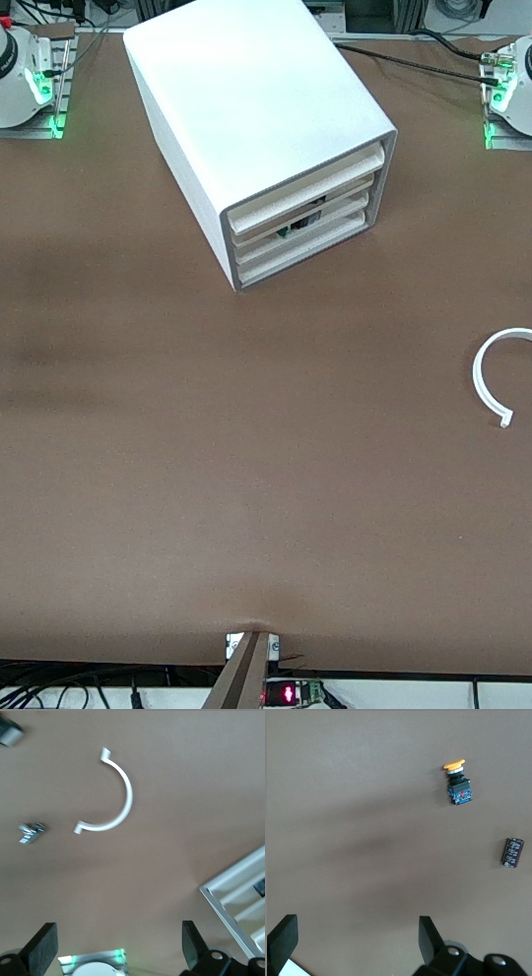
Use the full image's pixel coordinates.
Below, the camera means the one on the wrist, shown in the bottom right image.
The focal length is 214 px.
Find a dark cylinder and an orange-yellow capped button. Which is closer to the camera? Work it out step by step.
Dark cylinder: pixel (513, 852), depth ≈ 45.8 cm
Orange-yellow capped button: pixel (457, 783), depth ≈ 40.8 cm
Compare the depths: 40.8 < 45.8
Answer: orange-yellow capped button
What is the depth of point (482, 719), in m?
0.40
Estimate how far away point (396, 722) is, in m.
0.39
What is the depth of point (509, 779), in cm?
43.4
